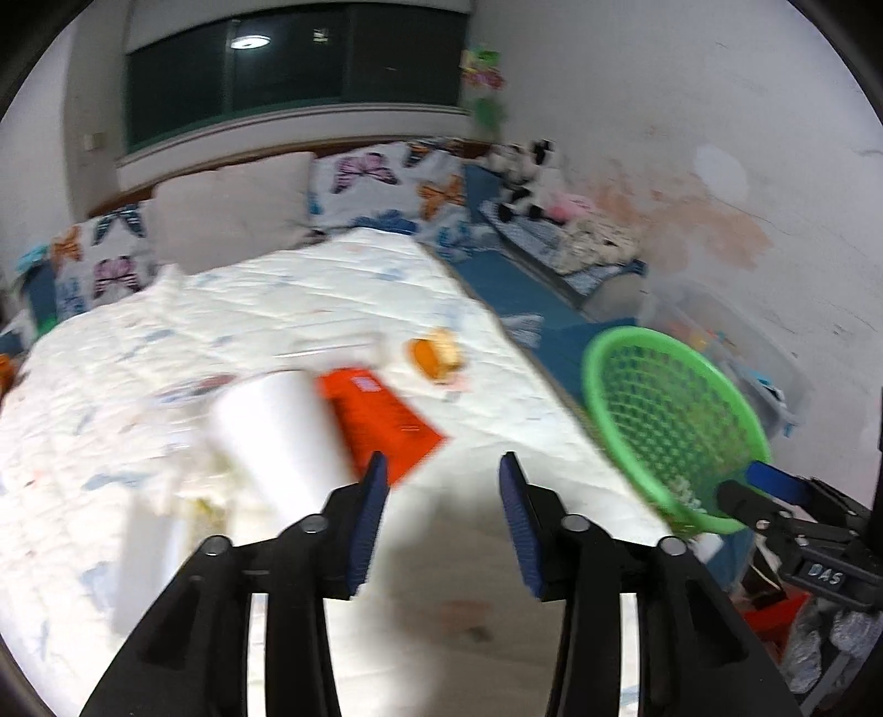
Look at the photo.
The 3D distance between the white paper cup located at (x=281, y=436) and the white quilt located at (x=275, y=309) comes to 9.9in.
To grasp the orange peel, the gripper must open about 1.7in.
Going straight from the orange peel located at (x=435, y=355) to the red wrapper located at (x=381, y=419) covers 3.0in.
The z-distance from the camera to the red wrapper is 9.1in.
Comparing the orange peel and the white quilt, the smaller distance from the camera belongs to the orange peel.
